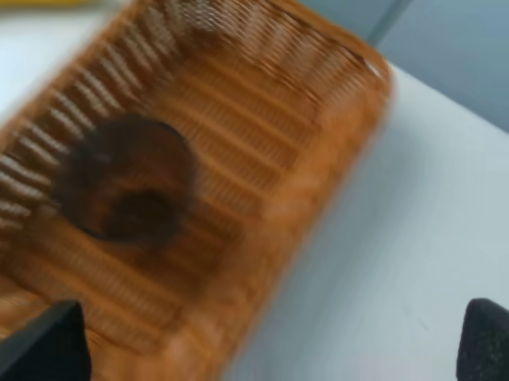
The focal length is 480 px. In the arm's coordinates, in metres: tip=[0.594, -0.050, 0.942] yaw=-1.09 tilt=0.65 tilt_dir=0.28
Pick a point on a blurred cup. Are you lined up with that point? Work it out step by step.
Blurred cup: at (128, 191)
Where the gripper would land if it went straight down: (215, 314)
Offset right in the picture ~ -0.059 m
Offset up in the picture ~ 0.084 m
Picture right, in the arm's axes = (cos(yaw), sin(yaw)) = (cos(-1.09), sin(-1.09)) = (0.462, -0.887)
Picture up, in the arm's axes = (-sin(yaw), cos(yaw)) = (0.887, 0.462)
Move = offset right * picture right + offset up * picture up = -0.059 * (0.462, -0.887) + 0.084 * (0.887, 0.462) = (0.047, 0.091) m
New position = tip + move = (0.594, -0.050) + (0.047, 0.091) = (0.641, 0.041) m
Distance to move = sqrt(0.047**2 + 0.091**2) = 0.102 m
Lined up (within 0.02 m)? 0.102 >= 0.02, so no
